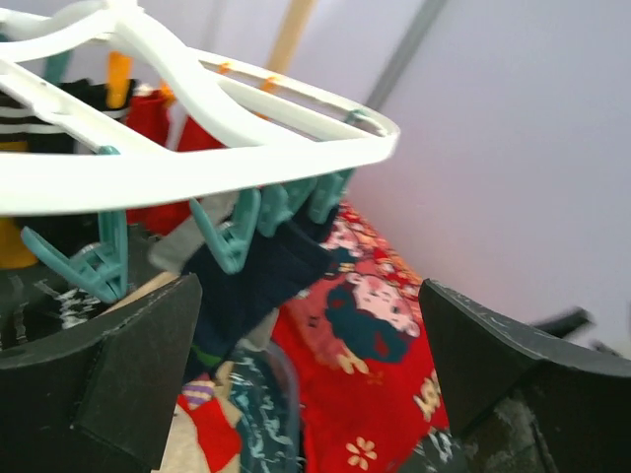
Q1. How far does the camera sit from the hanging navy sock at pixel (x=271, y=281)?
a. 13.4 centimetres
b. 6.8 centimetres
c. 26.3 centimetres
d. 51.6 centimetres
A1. c.

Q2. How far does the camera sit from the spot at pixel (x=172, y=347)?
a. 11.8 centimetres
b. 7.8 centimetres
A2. a.

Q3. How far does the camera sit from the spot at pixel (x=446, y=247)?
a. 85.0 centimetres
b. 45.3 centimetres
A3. a.

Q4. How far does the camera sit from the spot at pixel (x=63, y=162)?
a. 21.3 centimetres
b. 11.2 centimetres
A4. b.

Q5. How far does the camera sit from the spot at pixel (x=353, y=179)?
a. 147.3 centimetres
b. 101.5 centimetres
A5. b.

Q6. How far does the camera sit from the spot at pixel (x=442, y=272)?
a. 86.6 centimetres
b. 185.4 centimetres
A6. a.

